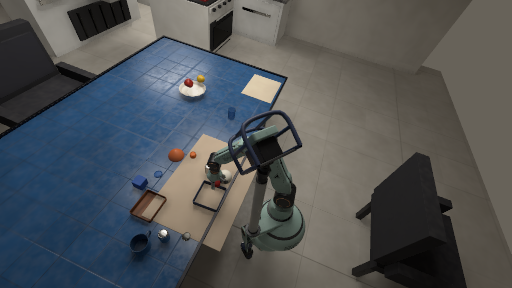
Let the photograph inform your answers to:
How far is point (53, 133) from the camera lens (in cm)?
172.5

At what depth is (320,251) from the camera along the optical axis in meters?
2.199

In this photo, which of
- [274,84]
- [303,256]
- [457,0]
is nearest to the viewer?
[303,256]

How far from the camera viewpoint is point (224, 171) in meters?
1.643

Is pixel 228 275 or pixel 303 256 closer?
pixel 228 275

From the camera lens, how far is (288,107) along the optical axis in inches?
140.03

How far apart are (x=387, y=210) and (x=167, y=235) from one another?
165.3 cm

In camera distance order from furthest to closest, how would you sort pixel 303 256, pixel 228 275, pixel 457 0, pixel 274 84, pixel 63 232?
1. pixel 457 0
2. pixel 274 84
3. pixel 303 256
4. pixel 228 275
5. pixel 63 232

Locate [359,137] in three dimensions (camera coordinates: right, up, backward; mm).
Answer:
(1563, 98, -3347)

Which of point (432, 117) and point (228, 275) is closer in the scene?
point (228, 275)

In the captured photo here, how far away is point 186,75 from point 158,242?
1.749 m

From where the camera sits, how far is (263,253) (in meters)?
2.111

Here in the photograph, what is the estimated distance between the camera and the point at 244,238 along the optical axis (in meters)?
1.856

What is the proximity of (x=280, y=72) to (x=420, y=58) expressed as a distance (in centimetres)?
304.4

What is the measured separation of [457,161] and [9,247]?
4867 millimetres

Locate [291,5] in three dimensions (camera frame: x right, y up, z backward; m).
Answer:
(0.768, 2.997, -4.795)

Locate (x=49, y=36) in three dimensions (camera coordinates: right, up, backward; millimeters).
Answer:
(-3085, 1606, -3310)

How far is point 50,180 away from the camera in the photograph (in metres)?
1.489

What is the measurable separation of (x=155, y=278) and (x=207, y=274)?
822 millimetres

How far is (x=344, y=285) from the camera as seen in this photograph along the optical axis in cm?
203.7

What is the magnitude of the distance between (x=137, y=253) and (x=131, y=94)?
4.918 feet

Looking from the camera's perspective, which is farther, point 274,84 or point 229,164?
point 274,84

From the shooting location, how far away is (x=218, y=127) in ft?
6.613
